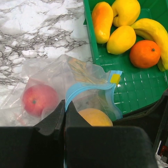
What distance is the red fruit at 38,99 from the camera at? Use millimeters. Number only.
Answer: 278
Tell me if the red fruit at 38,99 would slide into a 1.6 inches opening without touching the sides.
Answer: Nope
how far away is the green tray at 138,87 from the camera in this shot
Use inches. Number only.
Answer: 15.5
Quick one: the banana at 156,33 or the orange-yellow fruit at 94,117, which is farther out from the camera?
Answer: banana
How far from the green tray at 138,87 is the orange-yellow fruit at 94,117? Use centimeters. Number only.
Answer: 24.4
